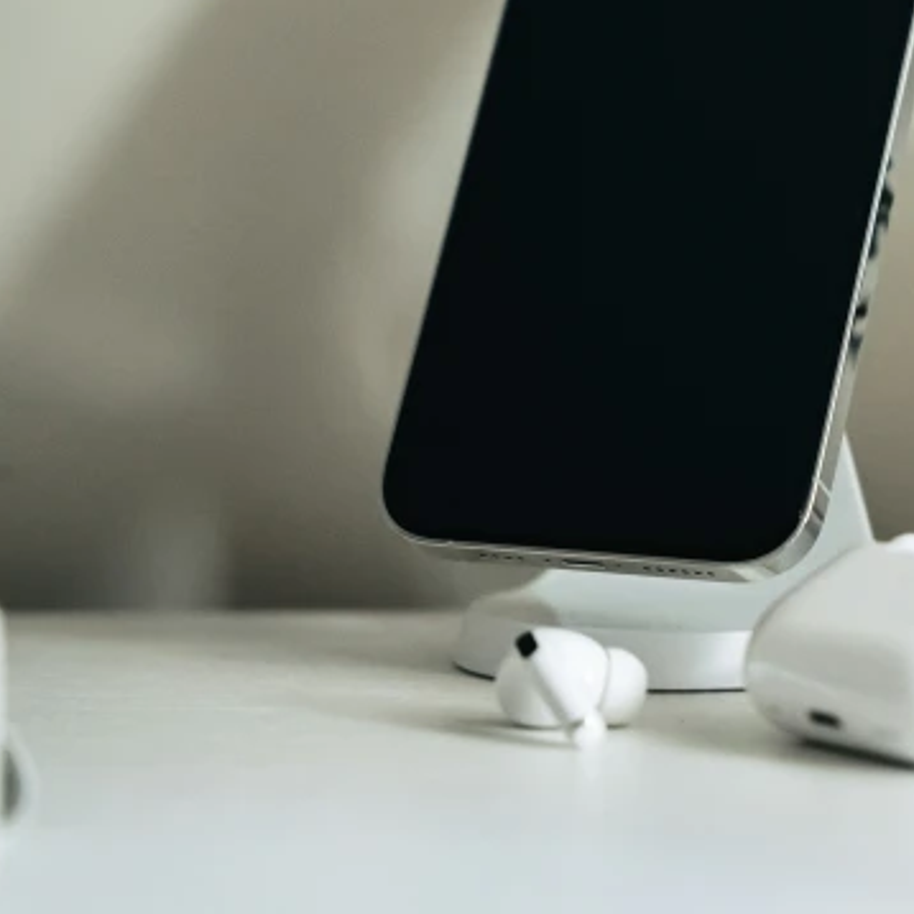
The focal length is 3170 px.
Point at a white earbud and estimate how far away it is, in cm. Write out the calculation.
Pixel: (570, 685)
Opposite edges: (499, 675), (644, 693)
Apparent size = √((644 − 499)² + (693 − 675)²) = 146 px
Real size ≈ 2.3 cm
Depth = focal length × real size / apparent size = 3170 × 2.3 / 146 = 49.9 cm
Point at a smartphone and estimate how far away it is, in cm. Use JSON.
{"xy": [682, 154], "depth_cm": 55.3}
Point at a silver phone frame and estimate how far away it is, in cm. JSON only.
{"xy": [851, 338], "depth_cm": 53.0}
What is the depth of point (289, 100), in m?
0.616
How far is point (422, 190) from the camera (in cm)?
61.9
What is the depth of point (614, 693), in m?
0.503
